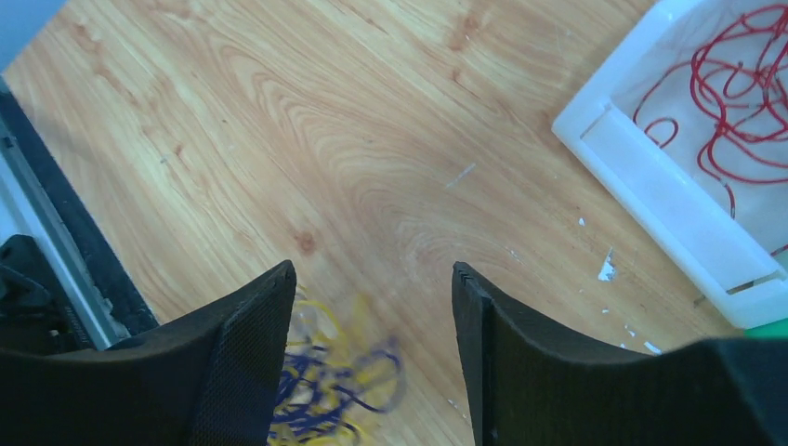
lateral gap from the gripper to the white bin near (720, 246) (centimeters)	right: 14.0
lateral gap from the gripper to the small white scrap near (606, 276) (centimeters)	right: 11.8
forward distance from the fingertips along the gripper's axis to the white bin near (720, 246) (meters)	0.015
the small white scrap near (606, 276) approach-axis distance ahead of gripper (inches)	1.2
